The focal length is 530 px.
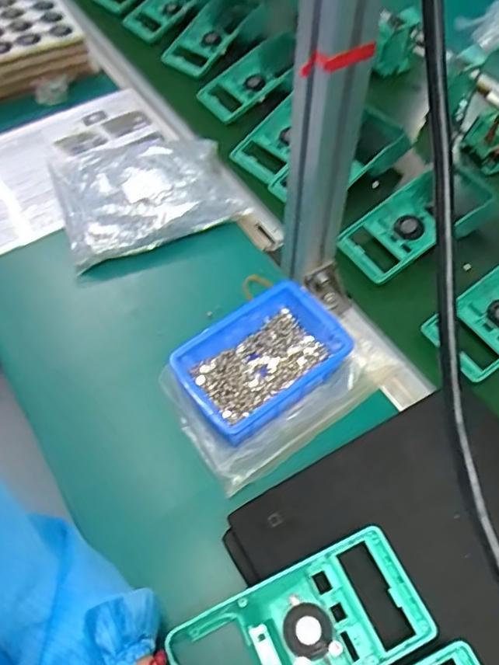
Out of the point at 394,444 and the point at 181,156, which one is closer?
the point at 394,444

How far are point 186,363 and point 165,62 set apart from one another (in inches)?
22.62

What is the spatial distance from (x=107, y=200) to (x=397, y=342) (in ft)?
1.187

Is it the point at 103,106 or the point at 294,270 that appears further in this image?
the point at 103,106

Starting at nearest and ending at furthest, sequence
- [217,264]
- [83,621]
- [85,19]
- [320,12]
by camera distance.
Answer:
1. [83,621]
2. [320,12]
3. [217,264]
4. [85,19]

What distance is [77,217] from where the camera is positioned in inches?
23.53

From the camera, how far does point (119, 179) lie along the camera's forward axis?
1.991 feet

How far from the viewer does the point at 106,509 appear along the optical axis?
20.12 inches

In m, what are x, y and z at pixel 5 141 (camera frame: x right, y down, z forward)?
(-0.330, -0.259, 0.715)

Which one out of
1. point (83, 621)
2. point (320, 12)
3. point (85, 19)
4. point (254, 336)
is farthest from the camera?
point (85, 19)

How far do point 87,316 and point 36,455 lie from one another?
106.8 centimetres

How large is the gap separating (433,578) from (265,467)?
6.14 inches

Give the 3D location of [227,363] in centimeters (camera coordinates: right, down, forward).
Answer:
(-2.1, 3.0, 51.2)

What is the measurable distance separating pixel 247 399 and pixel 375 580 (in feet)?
0.614

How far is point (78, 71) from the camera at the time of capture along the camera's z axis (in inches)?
31.07

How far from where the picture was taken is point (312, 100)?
0.400 m

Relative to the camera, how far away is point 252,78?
29.96 inches

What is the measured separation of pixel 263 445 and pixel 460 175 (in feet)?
1.422

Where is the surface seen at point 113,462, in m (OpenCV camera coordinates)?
(-0.132, 0.127, 0.514)

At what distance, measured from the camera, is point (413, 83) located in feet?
2.759

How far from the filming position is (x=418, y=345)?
579mm

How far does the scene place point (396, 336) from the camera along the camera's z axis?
0.580m
